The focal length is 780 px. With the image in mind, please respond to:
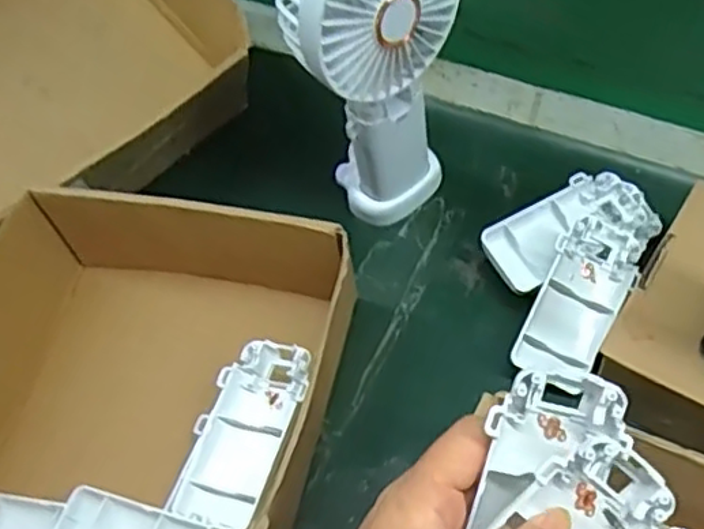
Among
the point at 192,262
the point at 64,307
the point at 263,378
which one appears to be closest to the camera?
the point at 263,378

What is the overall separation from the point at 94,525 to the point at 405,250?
22.7 centimetres

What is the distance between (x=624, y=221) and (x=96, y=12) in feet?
1.221

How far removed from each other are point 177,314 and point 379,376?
15.7 cm

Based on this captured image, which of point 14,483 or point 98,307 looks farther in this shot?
point 98,307

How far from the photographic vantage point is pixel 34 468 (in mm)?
456

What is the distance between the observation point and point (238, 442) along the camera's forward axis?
403mm

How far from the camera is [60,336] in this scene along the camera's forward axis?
47.0cm

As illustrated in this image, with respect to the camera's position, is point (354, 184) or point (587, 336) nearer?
point (587, 336)

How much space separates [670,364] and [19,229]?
1.124ft

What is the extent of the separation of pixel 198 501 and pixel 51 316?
0.151 m

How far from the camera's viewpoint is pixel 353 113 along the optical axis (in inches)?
17.21

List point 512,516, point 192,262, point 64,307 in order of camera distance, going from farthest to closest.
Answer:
1. point 192,262
2. point 64,307
3. point 512,516

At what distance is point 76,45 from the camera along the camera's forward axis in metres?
0.563

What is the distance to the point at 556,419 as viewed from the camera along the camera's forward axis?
11.05 inches

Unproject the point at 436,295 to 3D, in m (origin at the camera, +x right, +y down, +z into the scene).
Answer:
(0.051, 0.019, 0.463)

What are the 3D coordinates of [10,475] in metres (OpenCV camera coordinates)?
(-0.182, 0.115, 0.444)

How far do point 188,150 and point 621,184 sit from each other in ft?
0.919

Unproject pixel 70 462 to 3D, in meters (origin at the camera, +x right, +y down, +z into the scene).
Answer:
(-0.162, 0.117, 0.474)

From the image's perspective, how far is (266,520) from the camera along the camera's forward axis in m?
0.333

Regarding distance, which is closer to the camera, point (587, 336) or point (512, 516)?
point (512, 516)

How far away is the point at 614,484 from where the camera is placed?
0.271 metres

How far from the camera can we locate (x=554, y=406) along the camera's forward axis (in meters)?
0.279
